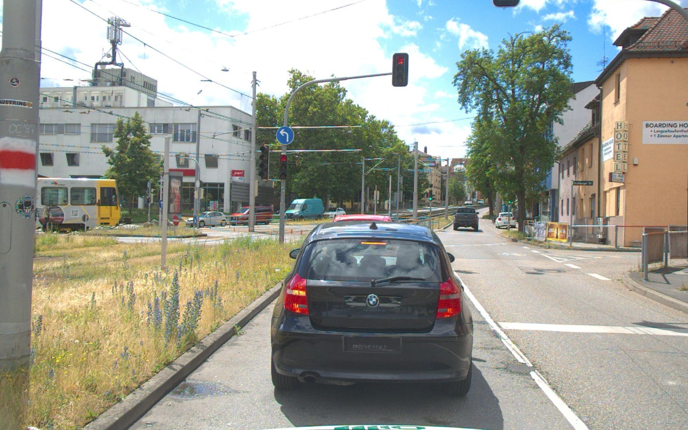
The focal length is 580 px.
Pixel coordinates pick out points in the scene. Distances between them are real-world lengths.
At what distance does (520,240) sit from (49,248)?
77.5ft

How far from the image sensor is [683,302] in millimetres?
9732

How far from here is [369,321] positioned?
170 inches

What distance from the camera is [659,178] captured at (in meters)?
26.4

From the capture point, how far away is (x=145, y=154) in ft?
198

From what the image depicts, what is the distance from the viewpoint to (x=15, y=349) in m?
4.72

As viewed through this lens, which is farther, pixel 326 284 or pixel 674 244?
pixel 674 244

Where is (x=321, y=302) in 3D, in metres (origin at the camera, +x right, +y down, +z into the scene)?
(-0.21, 0.67, 4.42)

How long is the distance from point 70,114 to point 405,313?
78.5m

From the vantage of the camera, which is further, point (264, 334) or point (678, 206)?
point (678, 206)

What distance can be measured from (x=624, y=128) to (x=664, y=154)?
2193 mm

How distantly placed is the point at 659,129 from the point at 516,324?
2220 cm

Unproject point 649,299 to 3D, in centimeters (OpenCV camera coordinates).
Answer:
(556, 156, 1074)

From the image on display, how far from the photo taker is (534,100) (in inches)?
1474

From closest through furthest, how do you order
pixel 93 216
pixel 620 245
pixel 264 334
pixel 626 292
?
pixel 264 334 < pixel 626 292 < pixel 620 245 < pixel 93 216

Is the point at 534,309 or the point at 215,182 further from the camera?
the point at 215,182

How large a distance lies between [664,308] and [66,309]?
30.5 feet

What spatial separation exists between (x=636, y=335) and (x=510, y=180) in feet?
105

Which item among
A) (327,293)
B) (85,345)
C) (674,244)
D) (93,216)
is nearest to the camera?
(327,293)

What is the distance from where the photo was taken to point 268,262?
39.4 feet

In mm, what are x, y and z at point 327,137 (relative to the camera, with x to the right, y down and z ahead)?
(-2750, -8901, 72670)

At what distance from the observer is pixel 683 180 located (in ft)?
86.0

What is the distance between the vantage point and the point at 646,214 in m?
26.5
